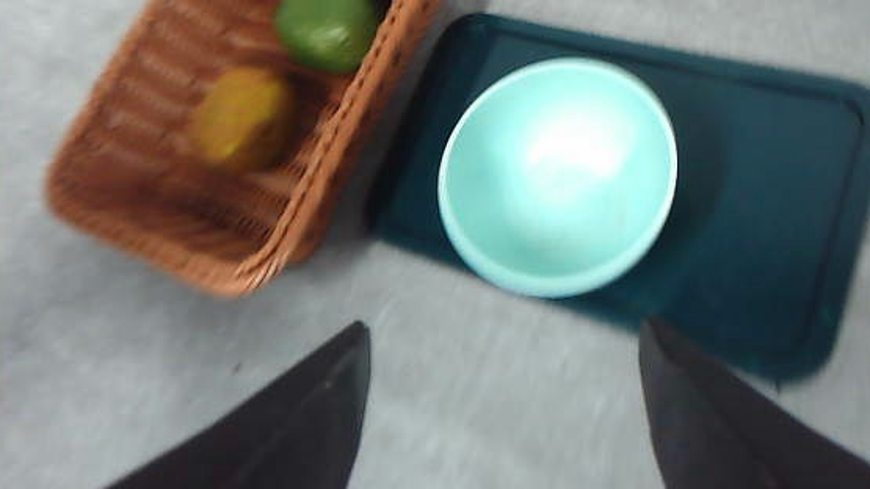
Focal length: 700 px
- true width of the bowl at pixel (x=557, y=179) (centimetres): 11.7
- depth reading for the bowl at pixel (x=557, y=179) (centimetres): 40.3
